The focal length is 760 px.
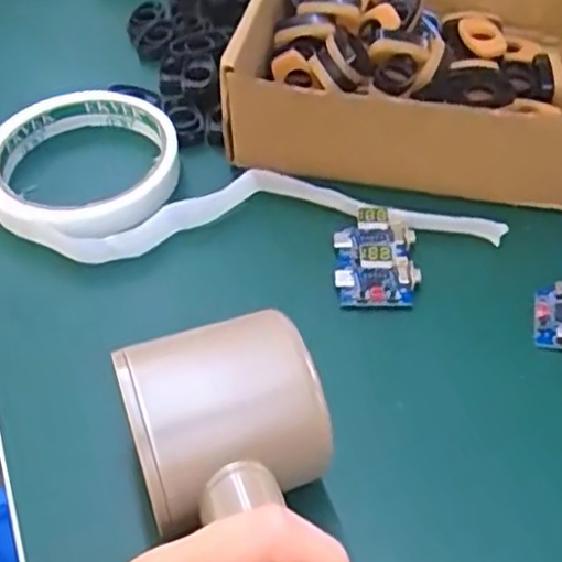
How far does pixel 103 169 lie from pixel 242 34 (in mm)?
108

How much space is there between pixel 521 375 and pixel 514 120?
10.1cm

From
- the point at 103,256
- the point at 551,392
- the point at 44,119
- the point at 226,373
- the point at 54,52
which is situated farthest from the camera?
the point at 54,52

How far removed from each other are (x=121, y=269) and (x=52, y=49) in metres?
0.29

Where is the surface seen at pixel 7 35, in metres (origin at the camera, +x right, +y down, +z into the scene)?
(-0.192, -0.172, 0.519)

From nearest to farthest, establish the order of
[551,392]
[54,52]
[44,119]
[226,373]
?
[226,373] → [551,392] → [44,119] → [54,52]

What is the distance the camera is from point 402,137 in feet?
1.04

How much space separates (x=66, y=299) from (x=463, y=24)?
9.88 inches

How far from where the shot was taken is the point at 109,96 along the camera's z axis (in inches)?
14.82

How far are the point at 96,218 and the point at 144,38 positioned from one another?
155mm

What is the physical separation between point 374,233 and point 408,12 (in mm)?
148

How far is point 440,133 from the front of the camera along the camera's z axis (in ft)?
1.03

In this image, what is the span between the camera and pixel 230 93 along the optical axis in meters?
0.33

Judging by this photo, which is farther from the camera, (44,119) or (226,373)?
(44,119)

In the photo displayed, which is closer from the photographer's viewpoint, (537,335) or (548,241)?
(537,335)

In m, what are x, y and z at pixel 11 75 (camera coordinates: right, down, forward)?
(-0.196, -0.150, 0.542)

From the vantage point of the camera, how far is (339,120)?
1.036 feet

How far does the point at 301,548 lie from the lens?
0.20 metres

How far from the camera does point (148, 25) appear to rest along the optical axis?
1.420ft

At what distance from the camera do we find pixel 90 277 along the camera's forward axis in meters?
0.33

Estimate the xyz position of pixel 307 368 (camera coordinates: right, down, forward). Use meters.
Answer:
(0.008, 0.027, 0.241)

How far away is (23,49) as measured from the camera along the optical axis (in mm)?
532
